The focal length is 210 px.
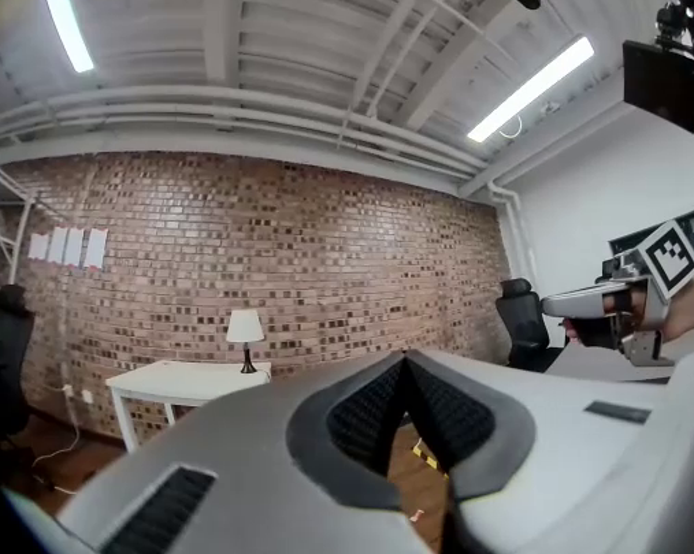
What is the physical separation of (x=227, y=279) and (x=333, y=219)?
0.915 m

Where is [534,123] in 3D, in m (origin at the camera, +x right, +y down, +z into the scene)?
(2.020, -1.699, 1.296)

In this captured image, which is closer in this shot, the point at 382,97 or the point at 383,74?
the point at 383,74

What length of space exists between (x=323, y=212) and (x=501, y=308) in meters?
1.718

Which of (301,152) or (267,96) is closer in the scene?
(267,96)

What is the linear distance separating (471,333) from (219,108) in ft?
9.828

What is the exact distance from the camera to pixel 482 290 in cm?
204.5

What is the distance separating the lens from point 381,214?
1.815 meters

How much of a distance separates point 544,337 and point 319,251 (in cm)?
203.7

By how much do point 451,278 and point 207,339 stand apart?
2138 millimetres

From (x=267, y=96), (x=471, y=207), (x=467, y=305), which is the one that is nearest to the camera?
(x=267, y=96)

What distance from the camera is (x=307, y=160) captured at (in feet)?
5.463

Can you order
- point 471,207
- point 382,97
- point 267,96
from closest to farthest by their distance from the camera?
point 267,96 < point 382,97 < point 471,207

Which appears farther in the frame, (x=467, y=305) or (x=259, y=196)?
(x=467, y=305)

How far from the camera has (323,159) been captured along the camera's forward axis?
5.625 feet

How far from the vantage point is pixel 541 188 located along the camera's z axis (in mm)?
1615

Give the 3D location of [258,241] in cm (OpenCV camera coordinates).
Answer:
(-65.9, -24.8, 149.1)

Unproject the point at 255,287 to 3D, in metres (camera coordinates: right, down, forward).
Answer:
(-0.644, 0.084, 1.447)

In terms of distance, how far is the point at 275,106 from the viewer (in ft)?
4.776

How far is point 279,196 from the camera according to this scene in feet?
5.174

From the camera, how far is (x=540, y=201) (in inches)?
65.66

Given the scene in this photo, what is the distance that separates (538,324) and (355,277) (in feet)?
5.437

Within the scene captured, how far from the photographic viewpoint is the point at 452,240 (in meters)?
2.023
